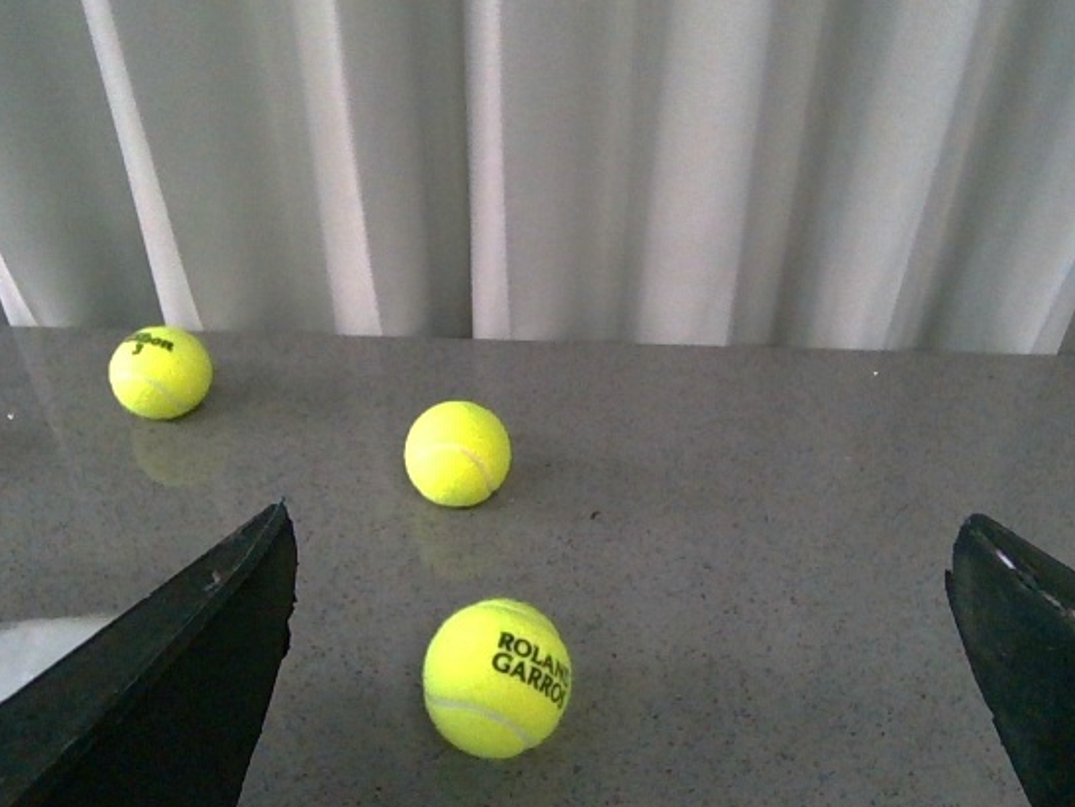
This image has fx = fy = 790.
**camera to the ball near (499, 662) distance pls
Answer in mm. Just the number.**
333

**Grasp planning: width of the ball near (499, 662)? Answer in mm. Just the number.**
65

